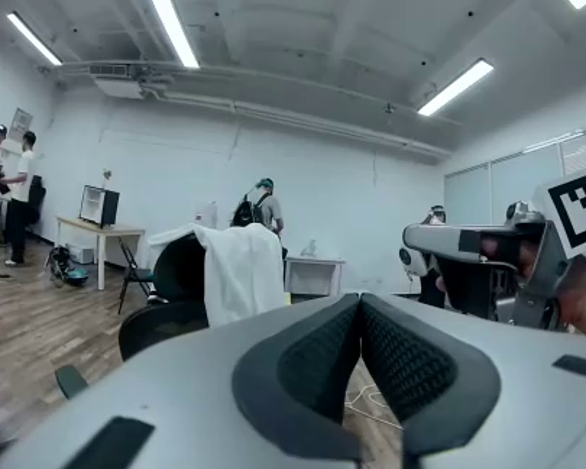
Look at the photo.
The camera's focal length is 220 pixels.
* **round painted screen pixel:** Not in view
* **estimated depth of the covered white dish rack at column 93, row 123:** Not visible
* **pixel of the clothing:** column 243, row 267
* **3D dist the spot at column 278, row 61 to the spot at column 541, row 100:** 4.21 metres
